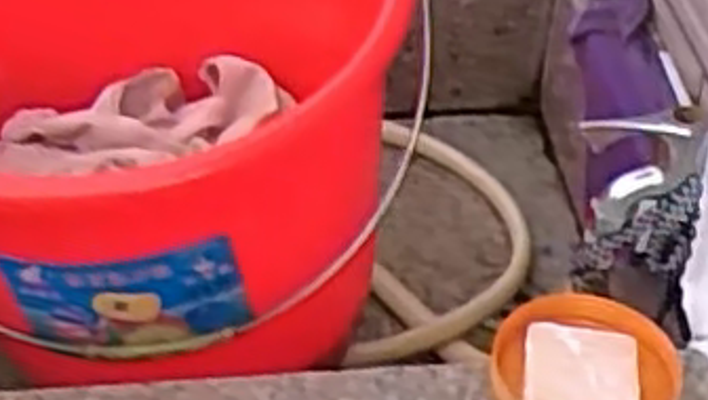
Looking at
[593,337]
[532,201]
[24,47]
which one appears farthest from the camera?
[532,201]

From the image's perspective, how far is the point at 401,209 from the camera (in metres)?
1.10

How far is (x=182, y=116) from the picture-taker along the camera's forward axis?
95.0 centimetres

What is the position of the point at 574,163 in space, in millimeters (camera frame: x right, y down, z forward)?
(189, -32, 1116)

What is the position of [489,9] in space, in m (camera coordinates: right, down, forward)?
(0.119, -0.167, 1.139)

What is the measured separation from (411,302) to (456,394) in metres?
0.33

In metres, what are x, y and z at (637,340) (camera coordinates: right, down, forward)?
(0.152, 0.075, 0.695)

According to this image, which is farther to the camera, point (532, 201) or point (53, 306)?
point (532, 201)

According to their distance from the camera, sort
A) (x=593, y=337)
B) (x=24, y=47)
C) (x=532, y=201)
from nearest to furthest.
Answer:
(x=593, y=337), (x=24, y=47), (x=532, y=201)

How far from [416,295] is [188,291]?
1.006 ft

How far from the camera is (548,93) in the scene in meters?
1.15

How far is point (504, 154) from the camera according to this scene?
1.17 metres

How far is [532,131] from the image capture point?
1.18 metres

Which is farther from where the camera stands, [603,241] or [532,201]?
[532,201]

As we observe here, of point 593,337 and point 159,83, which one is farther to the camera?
point 159,83

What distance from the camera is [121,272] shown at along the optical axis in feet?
2.34

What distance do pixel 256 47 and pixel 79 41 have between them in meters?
0.13

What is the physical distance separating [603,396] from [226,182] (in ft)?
0.72

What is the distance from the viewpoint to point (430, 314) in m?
0.98

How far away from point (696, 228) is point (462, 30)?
0.47 m

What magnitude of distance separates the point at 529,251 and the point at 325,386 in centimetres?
41.7

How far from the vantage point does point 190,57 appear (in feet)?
3.17

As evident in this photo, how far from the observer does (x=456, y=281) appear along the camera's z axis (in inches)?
40.19
